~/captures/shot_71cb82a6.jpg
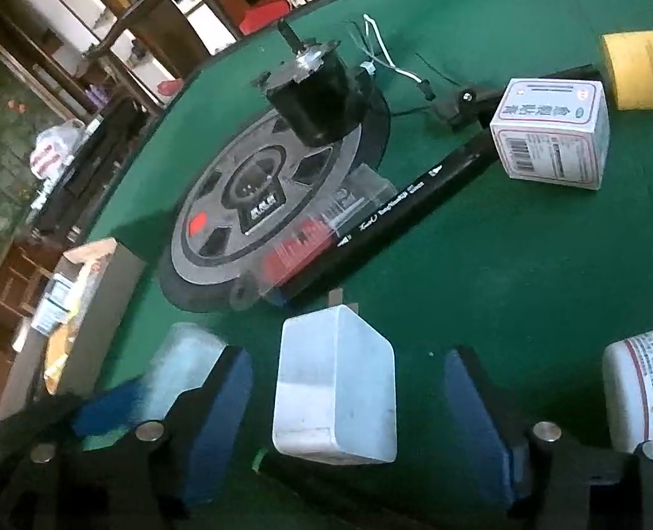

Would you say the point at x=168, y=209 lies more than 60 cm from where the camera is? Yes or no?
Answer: no
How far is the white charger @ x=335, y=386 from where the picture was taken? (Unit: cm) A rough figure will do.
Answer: Approximately 11 cm.
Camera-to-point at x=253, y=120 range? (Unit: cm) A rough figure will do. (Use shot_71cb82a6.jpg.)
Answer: The point at x=253, y=120 sits about 37 cm away.
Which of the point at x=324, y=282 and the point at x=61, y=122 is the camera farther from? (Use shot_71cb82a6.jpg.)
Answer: The farther one is the point at x=61, y=122.
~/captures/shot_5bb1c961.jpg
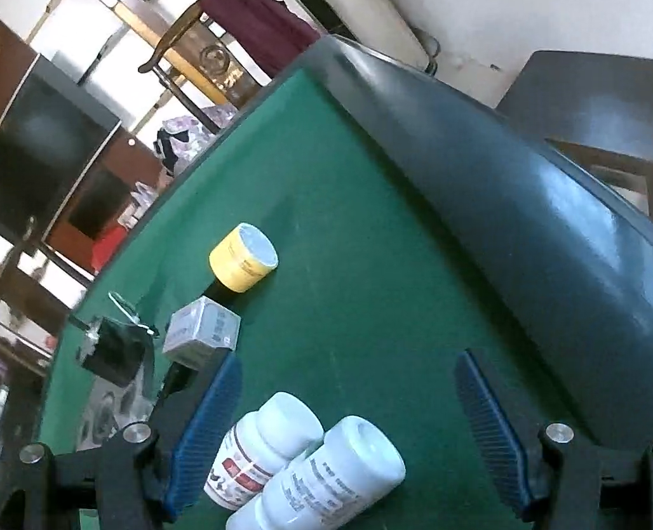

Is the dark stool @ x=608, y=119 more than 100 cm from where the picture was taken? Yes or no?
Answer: no
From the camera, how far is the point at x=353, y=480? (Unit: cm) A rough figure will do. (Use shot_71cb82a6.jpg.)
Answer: Its depth is about 13 cm.
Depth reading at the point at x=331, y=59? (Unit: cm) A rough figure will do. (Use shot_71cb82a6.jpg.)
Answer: I'd estimate 23 cm.
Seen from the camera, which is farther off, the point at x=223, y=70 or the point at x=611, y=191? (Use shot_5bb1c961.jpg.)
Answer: The point at x=223, y=70 lies farther out.
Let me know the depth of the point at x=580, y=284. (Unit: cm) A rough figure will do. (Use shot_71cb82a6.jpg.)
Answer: Somewhere near 12 cm.
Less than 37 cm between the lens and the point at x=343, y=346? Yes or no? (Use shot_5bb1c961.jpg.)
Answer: yes
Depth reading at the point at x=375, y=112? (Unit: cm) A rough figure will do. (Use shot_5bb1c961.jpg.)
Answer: Close to 31 cm.
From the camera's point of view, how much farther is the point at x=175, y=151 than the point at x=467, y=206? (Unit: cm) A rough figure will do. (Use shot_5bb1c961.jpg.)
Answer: It's 156 cm deeper.
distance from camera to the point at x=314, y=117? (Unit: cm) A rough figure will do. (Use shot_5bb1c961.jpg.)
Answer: It's 40 cm away.
